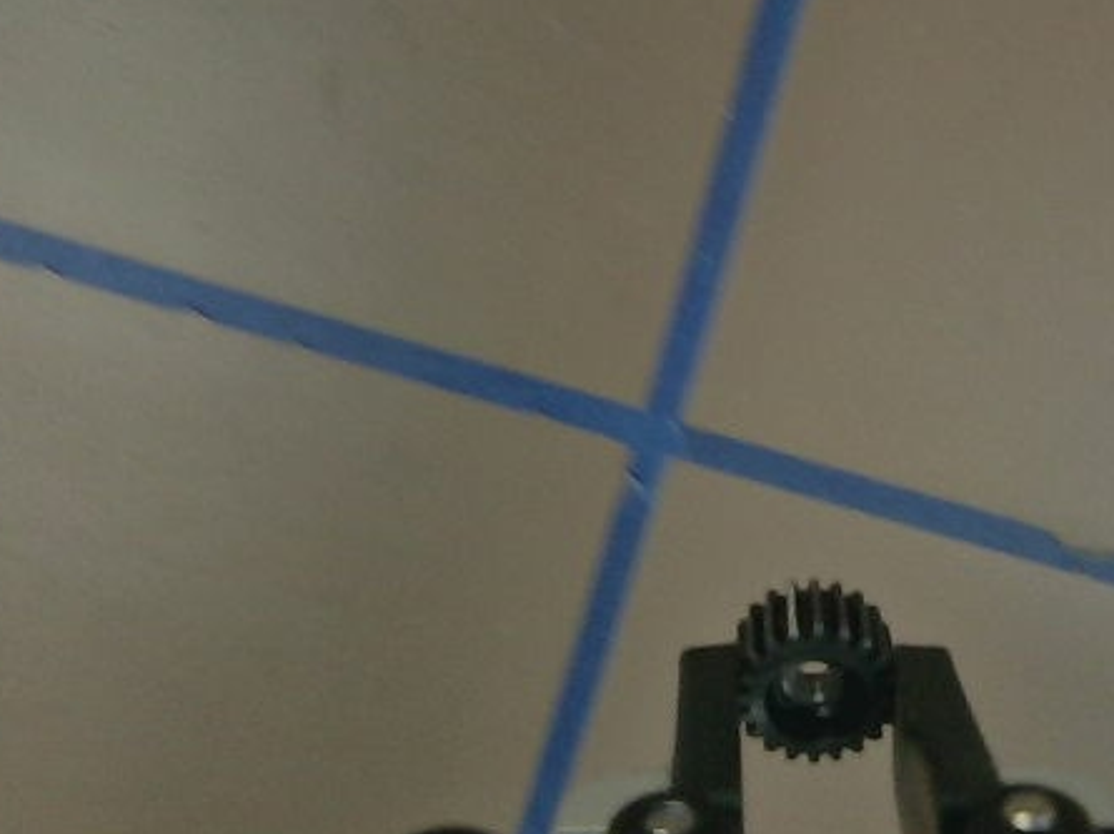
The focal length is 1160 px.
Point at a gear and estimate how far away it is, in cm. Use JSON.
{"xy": [814, 644], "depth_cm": 15.3}
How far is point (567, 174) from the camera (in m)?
0.273
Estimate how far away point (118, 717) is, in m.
0.318
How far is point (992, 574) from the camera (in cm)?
30.7
